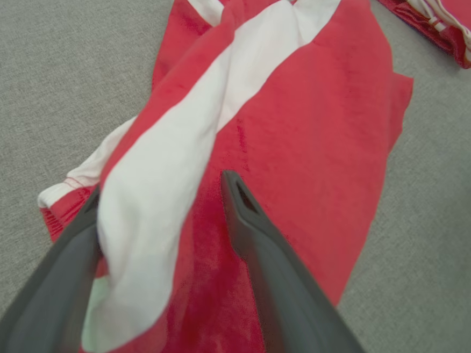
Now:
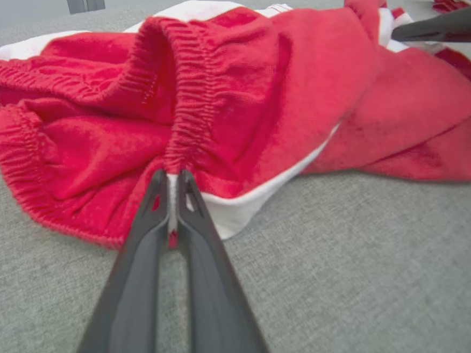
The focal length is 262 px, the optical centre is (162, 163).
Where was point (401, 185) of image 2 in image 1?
hidden
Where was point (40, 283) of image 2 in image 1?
out of view
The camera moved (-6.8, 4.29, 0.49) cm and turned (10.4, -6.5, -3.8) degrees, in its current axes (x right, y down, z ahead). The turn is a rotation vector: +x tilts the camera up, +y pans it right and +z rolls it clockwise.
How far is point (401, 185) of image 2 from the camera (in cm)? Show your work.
In image 1: hidden, so can't triangulate
Depth by eye ≈ 13.6 cm
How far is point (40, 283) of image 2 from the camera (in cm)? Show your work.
In image 1: out of view, so can't triangulate
Depth by eye ≈ 10.3 cm
